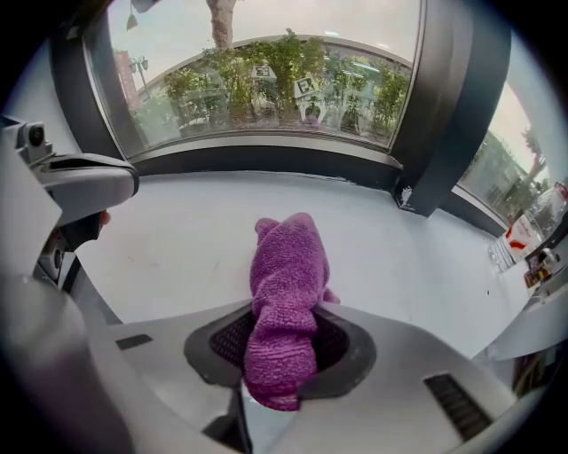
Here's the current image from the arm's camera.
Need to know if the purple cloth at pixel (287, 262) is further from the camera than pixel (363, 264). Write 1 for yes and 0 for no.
0
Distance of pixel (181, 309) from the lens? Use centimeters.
approx. 10.9cm
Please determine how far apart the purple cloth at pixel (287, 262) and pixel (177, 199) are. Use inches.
approx. 9.7in
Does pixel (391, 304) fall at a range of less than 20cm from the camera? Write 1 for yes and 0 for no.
1
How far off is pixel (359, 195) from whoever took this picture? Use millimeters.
approx. 201mm
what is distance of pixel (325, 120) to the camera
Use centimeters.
approx. 21.3cm
